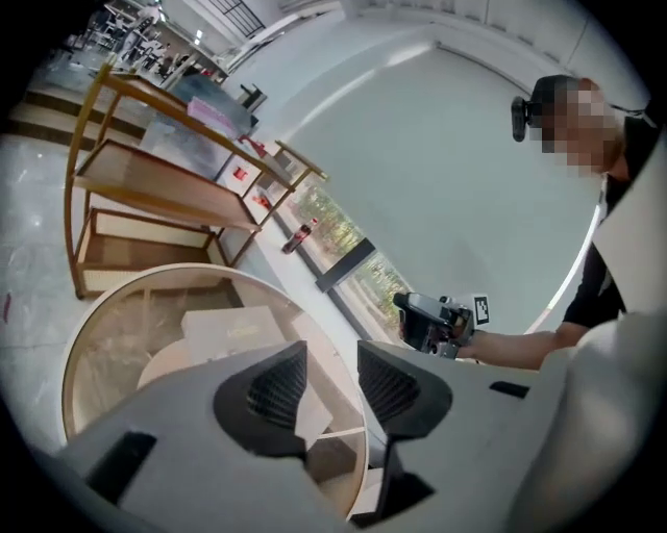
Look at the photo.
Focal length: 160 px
**Question:** is the spot at pixel x=401, y=304 behind the spot at pixel x=361, y=268 depth-wise
A) No B) Yes
**Answer:** A)

**Question:** What distance separates the spot at pixel x=350, y=121 from the camera?
A) 726 mm B) 1250 mm C) 245 mm D) 422 mm
**Answer:** A)

**Question:** Under 500 mm from the camera, the spot at pixel x=203, y=173?
A) Yes B) No
**Answer:** B)

**Question:** what depth is the spot at pixel x=415, y=360 at
A) 129 mm B) 43 mm C) 75 mm
**Answer:** C)

